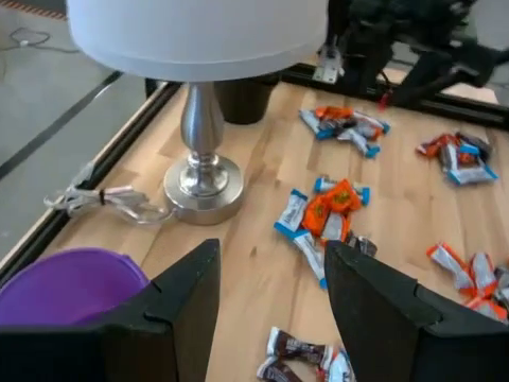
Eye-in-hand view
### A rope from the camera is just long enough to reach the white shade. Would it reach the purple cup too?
No.

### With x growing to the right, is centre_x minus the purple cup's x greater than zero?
Yes.

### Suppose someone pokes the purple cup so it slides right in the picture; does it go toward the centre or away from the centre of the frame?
Toward the centre.

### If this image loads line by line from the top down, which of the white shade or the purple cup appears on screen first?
The white shade.

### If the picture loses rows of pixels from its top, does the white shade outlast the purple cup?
No.

